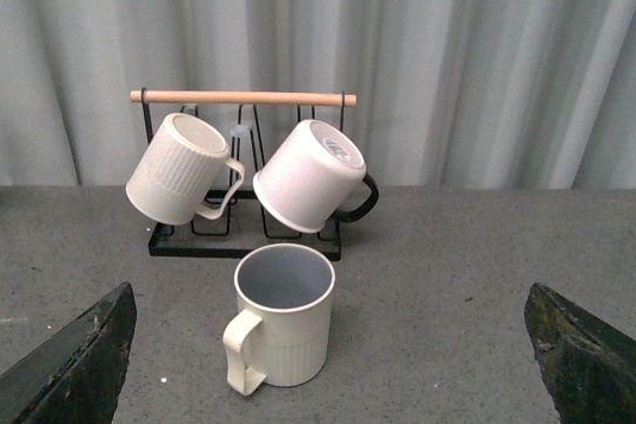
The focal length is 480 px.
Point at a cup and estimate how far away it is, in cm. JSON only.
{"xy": [277, 336], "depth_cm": 36.9}
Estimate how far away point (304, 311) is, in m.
0.358
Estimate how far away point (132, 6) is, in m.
0.572
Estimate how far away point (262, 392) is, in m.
0.403
